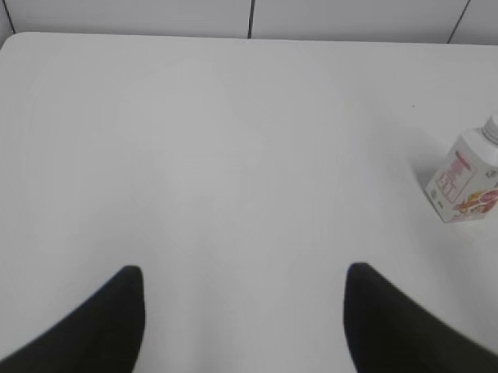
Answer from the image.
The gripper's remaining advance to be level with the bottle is 24.8 cm.
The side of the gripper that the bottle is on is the right.
